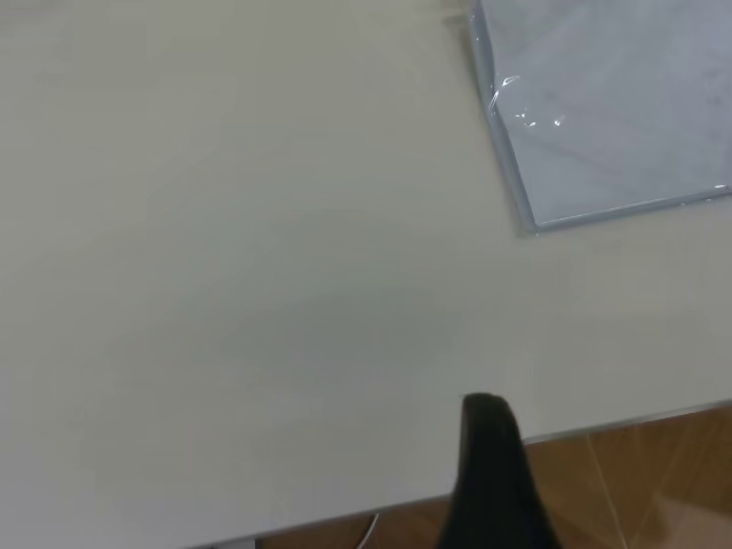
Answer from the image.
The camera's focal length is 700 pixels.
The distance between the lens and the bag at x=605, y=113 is 22.4 inches.
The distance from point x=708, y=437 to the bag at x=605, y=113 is 34.7 inches.
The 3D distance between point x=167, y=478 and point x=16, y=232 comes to 9.0 inches.
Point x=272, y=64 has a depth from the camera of 23.7 inches.
